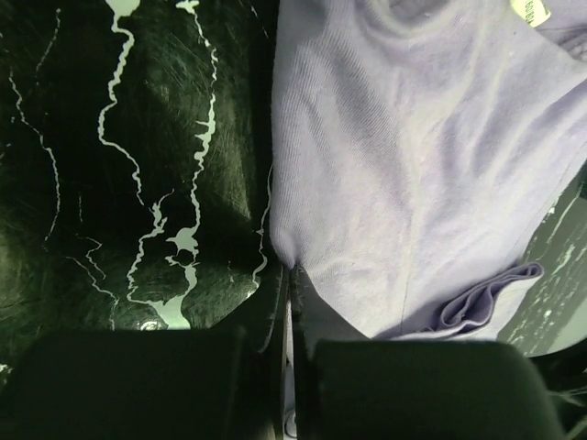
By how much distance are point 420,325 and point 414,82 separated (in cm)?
17.0

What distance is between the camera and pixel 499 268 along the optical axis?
26.1 cm

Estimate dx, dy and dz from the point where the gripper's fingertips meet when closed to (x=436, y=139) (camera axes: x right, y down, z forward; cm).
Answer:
(6.5, -5.6, 0.9)

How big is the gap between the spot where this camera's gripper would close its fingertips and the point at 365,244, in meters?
0.040

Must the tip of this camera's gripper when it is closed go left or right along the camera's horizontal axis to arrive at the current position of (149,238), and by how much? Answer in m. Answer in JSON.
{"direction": "left", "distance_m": 0.044}

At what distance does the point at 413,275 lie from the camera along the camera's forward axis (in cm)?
20.7

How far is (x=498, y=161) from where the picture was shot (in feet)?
0.617

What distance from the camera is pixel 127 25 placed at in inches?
3.26

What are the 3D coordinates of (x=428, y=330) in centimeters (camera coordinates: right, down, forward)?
(9.2, 7.3, 24.4)

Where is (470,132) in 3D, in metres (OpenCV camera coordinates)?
(0.081, -0.042, 0.164)

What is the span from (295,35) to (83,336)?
0.316 feet

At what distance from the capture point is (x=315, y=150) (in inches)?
4.93

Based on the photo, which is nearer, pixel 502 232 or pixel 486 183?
pixel 486 183

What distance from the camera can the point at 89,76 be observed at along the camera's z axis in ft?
0.274

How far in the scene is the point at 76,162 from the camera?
3.58 inches

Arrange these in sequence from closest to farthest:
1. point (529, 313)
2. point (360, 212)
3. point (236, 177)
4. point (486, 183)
1. point (236, 177)
2. point (360, 212)
3. point (486, 183)
4. point (529, 313)

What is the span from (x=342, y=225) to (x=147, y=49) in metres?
0.097

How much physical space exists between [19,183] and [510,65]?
0.612 feet

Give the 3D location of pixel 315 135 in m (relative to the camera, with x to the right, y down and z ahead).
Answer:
(0.007, -0.030, 0.122)

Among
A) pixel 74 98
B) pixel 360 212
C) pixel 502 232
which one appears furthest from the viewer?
pixel 502 232

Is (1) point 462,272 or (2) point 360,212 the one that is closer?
(2) point 360,212

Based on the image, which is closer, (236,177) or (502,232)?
(236,177)

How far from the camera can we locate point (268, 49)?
4.09 inches

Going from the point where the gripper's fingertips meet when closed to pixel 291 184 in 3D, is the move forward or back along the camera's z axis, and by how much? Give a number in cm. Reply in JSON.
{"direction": "back", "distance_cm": 2.2}

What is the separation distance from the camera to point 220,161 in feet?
0.372

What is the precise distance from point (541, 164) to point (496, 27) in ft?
0.363
